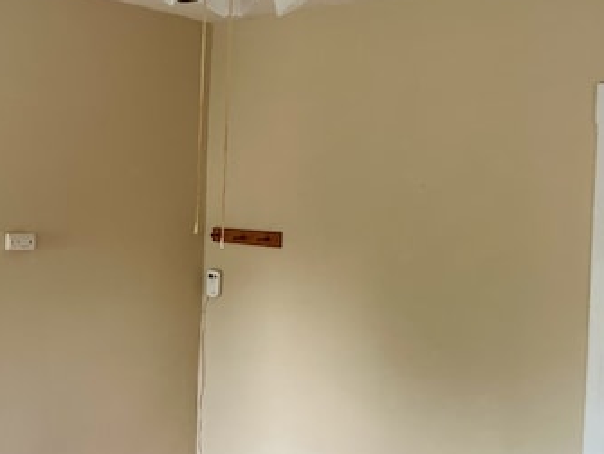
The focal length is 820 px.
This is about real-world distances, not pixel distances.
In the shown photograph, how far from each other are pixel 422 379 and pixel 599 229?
2.96 feet

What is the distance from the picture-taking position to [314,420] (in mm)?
3528

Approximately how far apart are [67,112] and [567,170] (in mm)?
1941

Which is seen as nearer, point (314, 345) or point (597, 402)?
point (597, 402)

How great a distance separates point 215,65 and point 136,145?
0.60 m

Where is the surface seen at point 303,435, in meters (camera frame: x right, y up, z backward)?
(0.01, -0.91, -3.57)

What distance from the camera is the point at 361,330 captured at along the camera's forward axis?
3.37 meters

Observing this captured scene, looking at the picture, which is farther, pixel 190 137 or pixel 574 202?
pixel 190 137

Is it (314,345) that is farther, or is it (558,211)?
(314,345)

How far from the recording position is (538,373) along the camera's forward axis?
114 inches

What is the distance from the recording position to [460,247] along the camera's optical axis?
121 inches

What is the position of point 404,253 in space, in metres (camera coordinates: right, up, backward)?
(0.41, -0.10, -3.24)

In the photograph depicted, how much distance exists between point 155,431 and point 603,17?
256 centimetres

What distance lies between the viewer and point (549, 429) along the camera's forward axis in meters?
2.86

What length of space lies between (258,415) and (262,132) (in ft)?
4.22

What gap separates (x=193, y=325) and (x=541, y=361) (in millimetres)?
1713

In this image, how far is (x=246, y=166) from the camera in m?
3.79

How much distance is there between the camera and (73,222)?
3.37m

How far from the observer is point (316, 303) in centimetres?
352

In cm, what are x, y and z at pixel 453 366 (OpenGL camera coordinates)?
(57, -53, -310)

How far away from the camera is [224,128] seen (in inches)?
152
